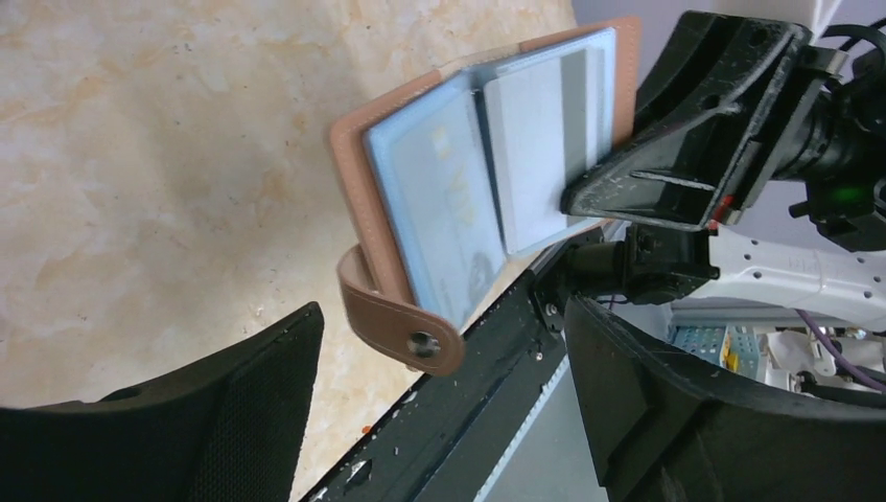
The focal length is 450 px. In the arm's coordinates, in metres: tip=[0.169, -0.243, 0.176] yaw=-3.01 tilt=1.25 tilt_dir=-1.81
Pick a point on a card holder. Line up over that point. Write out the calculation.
Card holder: at (386, 318)
Where the gripper would land: (411, 312)
Gap right in the image ~ -0.019 m
Gap up in the image ~ -0.004 m
Image right, in the arm's axes = (cos(yaw), sin(yaw)) = (cos(-3.01), sin(-3.01)) = (-0.991, -0.131)
Image up, in the arm's axes = (-sin(yaw), cos(yaw)) = (0.131, -0.991)
Move = gap right * image right + gap up * image up = -0.019 * (-0.991, -0.131) + (-0.004) * (0.131, -0.991) = (0.018, 0.006) m
New position = tip + move = (0.169, -0.243) + (0.018, 0.006) = (0.187, -0.237) m
Length of the move = sqrt(0.018**2 + 0.006**2) = 0.019 m
Lined up already (within 0.02 m)? 0.019 < 0.02, so yes
